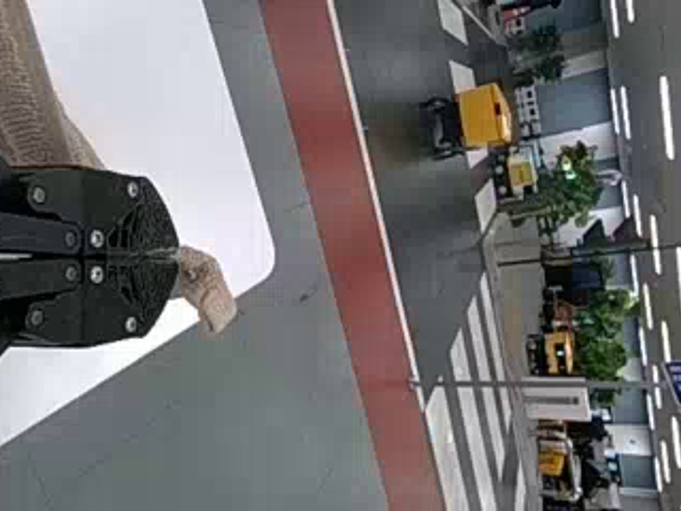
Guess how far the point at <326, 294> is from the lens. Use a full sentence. As far as I can tell, the point at <326, 294> is 2.39 m from the camera.
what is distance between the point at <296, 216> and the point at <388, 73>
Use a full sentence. Taking depth into account, the point at <296, 216> and the point at <388, 73> are 2.17 m apart.
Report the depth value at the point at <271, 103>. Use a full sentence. In this image, the depth of the point at <271, 103> is roughly 2.15 m.
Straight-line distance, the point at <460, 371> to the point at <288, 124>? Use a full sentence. Measured in 3D, the distance from the point at <460, 371> to the point at <288, 124> is 3.33 m.
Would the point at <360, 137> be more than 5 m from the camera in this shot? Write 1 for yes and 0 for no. 0
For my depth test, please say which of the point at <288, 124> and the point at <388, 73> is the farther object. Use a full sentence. Comparing the point at <288, 124> with the point at <388, 73>, the object at greater depth is the point at <388, 73>.
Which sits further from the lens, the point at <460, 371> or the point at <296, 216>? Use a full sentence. Between the point at <296, 216> and the point at <460, 371>, the greater distance from the camera belongs to the point at <460, 371>.
